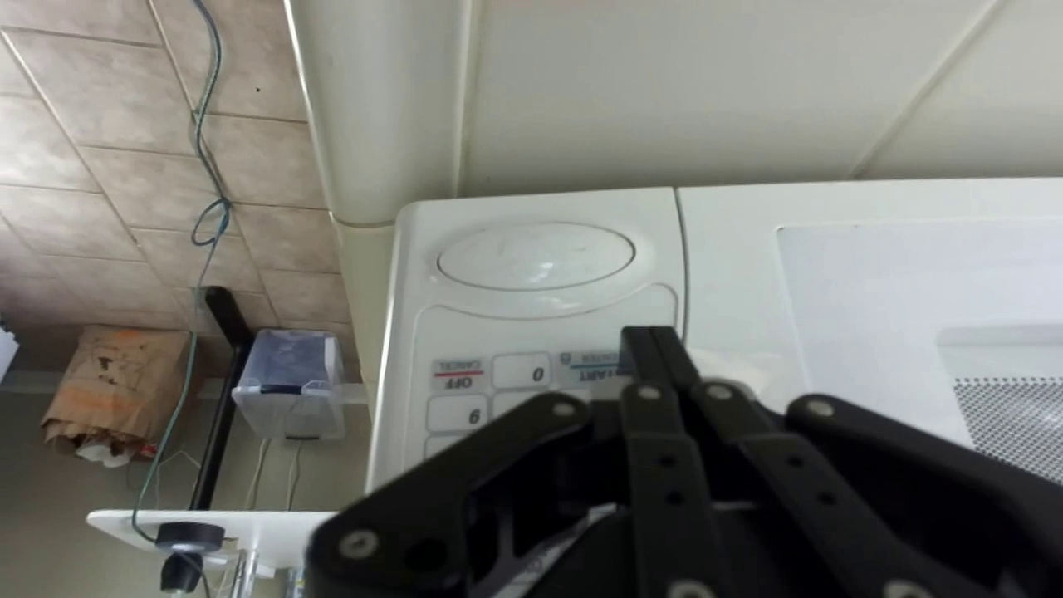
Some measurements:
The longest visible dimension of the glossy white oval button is 0.064 m.
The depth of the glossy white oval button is 0.198 m.
